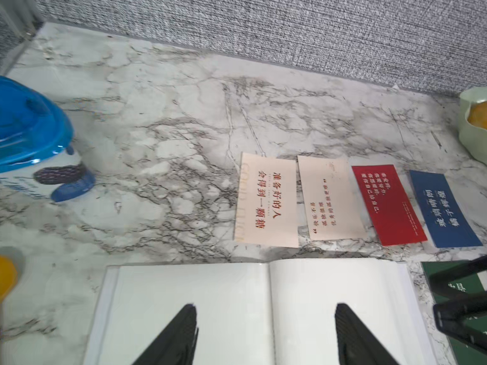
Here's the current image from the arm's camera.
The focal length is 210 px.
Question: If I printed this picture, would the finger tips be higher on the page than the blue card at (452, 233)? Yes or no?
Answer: No.

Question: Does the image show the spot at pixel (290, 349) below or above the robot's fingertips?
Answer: The spot at pixel (290, 349) appears below the robot's fingertips in the image.

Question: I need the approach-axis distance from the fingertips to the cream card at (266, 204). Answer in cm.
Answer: Roughly 21.1 centimetres ahead of the tips.

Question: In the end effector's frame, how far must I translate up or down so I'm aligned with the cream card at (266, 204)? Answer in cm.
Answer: The up/down move of the end effector in its own frame that lines it up with the cream card at (266, 204) is 6.8 centimetres down.

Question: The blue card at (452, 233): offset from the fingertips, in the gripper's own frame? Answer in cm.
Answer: The TCP reaches the blue card at (452, 233) after a tool-frame translation of 32.3 centimetres to the right, 13.1 centimetres down and 22.9 centimetres forward.

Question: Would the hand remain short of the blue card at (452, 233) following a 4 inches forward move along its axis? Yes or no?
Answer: Yes

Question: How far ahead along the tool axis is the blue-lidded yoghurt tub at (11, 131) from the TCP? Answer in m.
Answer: Something like 0.125 metres.

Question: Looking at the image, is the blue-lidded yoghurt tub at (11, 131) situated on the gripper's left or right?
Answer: It's left for the blue-lidded yoghurt tub at (11, 131).

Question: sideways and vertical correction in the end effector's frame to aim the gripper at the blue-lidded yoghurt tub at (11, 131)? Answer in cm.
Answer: The gripper should go 21.7 centimetres to the left and 5.0 centimetres up.

